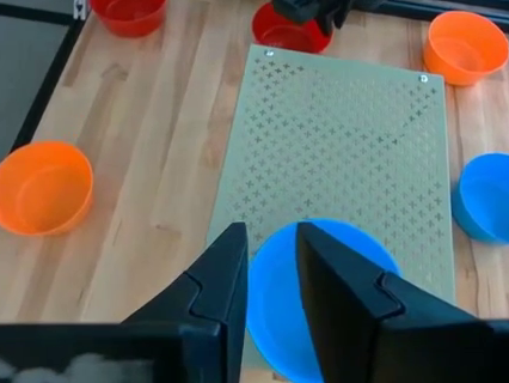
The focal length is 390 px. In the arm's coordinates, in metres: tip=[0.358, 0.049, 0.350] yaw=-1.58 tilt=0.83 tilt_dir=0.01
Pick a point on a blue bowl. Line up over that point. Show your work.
Blue bowl: pixel (274, 311)
Going straight down, the gripper lands at: (261, 321)
Offset right in the picture: about 0.009 m
Offset up in the picture: about 0.007 m
Picture right, in the arm's axes = (cos(yaw), sin(yaw)) = (cos(-1.58), sin(-1.58)) = (-0.009, -1.000)
Picture up, in the arm's axes = (-sin(yaw), cos(yaw)) = (1.000, -0.009)
Move = offset right * picture right + offset up * picture up = 0.009 * (-0.009, -1.000) + 0.007 * (1.000, -0.009) = (0.007, -0.009) m
Target = tip + move = (0.358, 0.049) + (0.007, -0.009) = (0.365, 0.040) m
Length of the move = sqrt(0.007^2 + (-0.009)^2) = 0.011 m
Lined up before the move (within 0.02 m)? 0.011 < 0.02, so yes
